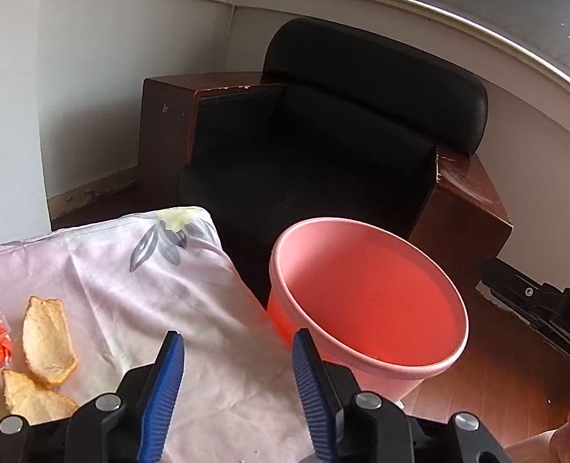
depth from camera for the surface at x=90, y=396
Options: 41mm | 19mm | 189mm | 88mm

189mm

Camera-to-surface at x=64, y=139 range?
Options: 947mm | 1391mm

947mm

Report the depth value at the surface at x=24, y=90.
Options: 554mm | 1207mm

554mm

Can you tell how far the surface at x=145, y=40 is from the camera?
Options: 1619mm | 1034mm

1034mm

For this image, is the camera closer to the surface at x=316, y=180 or not, when compared with the surface at x=15, y=293?
Options: Yes | No

No

From where this photo was taken, how far away is the surface at x=334, y=356?
Options: 381mm | 244mm | 595mm | 929mm

244mm

